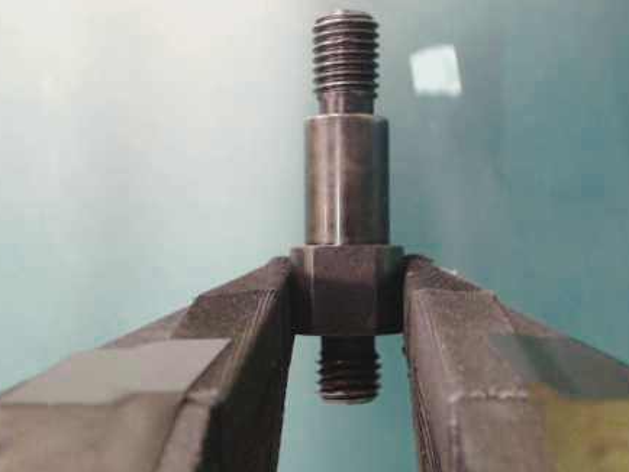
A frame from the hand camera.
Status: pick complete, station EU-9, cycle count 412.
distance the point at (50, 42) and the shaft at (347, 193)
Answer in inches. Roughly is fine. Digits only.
5
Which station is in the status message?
Station EU-9
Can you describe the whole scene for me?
Two dark gripper fingers come in from the lower left and lower right and close on the hex section of a metal part. The part has a smooth cylindrical body above the hex and threads at both ends. Behind it is a plain, blurry teal surface with a bright patch at the upper right.
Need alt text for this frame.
A double-threaded metal stud held by its hex collar between two dark gripper fingers against a teal background.
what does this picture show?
It shows a gripper holding a metal fastener with a hex section and threaded ends in front of a blurred blue-green surface.
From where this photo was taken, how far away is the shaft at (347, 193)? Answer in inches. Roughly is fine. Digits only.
6
